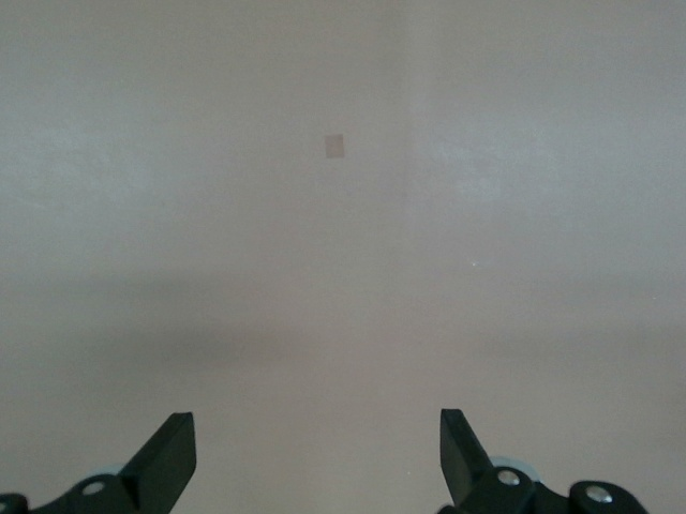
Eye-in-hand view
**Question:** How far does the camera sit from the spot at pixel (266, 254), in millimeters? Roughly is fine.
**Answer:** 554 mm

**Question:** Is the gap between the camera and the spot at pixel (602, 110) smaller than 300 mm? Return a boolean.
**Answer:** false

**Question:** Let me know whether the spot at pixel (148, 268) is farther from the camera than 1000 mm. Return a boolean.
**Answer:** false

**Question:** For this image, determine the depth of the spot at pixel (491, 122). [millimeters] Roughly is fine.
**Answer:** 543 mm

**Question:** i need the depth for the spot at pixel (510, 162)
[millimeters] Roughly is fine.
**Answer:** 550 mm

